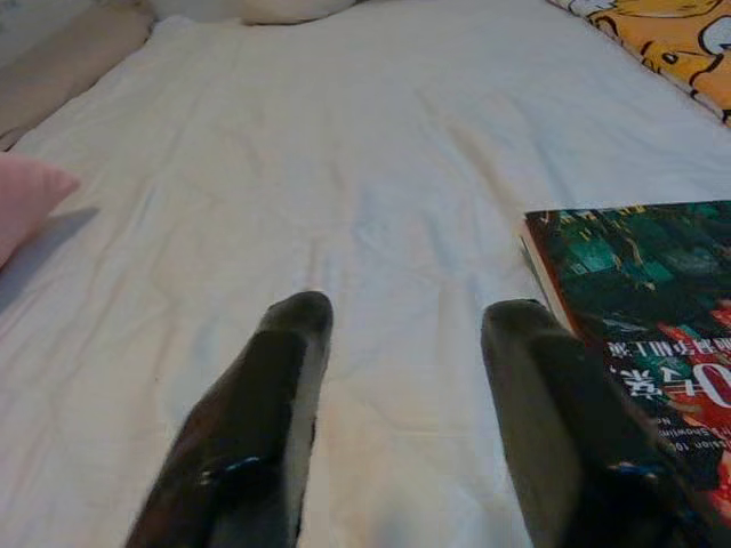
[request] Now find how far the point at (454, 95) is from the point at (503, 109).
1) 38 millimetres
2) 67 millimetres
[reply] 2) 67 millimetres
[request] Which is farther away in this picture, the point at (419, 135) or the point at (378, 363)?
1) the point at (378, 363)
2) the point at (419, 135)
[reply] 2) the point at (419, 135)
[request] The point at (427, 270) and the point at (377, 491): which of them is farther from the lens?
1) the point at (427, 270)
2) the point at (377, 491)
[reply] 1) the point at (427, 270)
